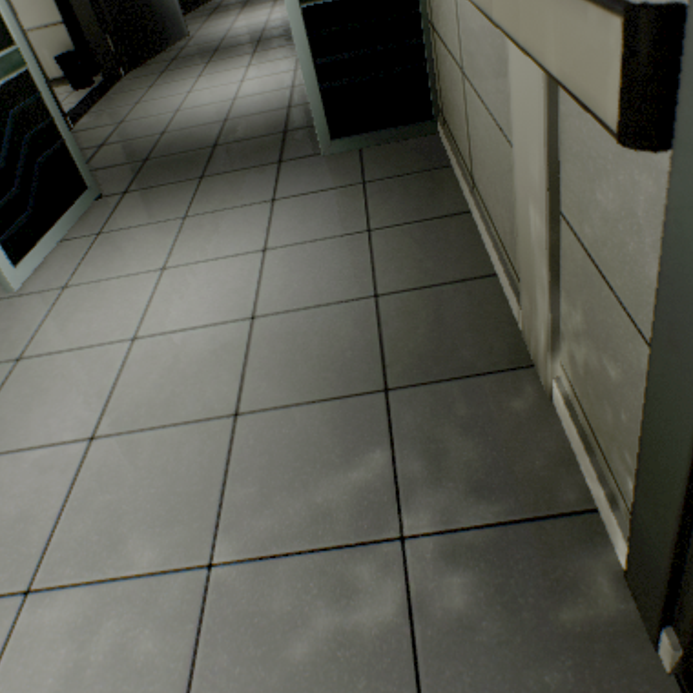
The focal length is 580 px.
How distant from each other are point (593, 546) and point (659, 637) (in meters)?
0.23

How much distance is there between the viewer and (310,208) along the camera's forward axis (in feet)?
9.61

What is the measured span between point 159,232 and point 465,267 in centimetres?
169

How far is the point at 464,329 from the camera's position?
6.74 ft

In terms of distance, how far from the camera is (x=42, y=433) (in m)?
2.11

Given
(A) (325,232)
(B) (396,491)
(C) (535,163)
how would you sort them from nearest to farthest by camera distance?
(C) (535,163) < (B) (396,491) < (A) (325,232)

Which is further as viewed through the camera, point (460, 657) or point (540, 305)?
point (540, 305)

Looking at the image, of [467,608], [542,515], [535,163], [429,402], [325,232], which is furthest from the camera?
[325,232]

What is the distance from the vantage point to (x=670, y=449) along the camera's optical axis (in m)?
0.94

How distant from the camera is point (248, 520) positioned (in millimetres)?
1688

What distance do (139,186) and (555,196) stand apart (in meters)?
2.99

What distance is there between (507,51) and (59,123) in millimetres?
2857

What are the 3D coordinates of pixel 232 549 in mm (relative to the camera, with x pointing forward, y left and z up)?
(1636, 297, -513)

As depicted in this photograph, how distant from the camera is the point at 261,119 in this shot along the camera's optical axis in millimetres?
4103

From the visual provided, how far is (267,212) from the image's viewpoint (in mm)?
2995

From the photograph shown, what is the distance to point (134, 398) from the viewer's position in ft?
7.04

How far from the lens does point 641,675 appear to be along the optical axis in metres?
1.25

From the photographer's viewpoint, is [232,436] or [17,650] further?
[232,436]

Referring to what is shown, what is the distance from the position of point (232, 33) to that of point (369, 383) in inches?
249

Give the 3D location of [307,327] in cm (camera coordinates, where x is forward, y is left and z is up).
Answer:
(224, 15, 9)

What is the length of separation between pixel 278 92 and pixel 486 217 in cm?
291

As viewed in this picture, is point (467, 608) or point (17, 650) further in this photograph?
point (17, 650)

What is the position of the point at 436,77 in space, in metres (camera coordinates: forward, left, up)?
(3.03, -0.50, 1.50)
